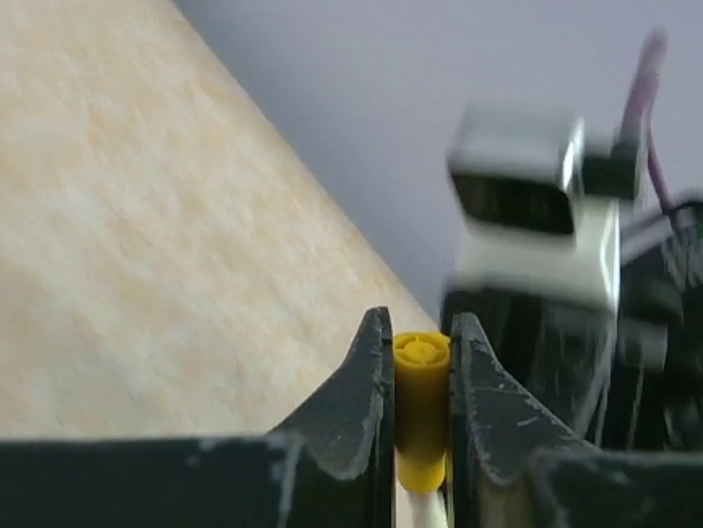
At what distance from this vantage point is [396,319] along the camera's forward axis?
2.373 ft

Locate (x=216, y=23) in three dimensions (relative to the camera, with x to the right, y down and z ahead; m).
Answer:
(-0.164, -0.296, 0.793)

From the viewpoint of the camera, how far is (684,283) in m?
0.247

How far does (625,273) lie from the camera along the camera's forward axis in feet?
0.870

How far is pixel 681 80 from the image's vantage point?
613 mm

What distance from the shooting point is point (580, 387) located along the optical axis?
187mm

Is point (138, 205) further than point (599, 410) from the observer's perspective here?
Yes

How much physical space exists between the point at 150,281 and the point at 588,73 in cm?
48.1

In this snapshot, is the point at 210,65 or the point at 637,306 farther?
the point at 210,65

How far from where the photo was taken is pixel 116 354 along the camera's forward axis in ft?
1.508

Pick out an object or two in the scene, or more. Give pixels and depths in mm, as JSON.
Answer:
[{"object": "yellow cap", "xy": [419, 382], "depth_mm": 118}]

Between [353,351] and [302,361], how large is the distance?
1.560 ft

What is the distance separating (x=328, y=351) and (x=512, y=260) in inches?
16.22

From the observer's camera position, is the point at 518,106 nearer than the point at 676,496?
No

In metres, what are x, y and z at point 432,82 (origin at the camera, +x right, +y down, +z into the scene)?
(0.094, -0.209, 0.719)

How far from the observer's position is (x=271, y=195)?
0.683 meters

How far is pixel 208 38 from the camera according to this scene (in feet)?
2.617

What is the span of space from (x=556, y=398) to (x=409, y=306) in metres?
0.569
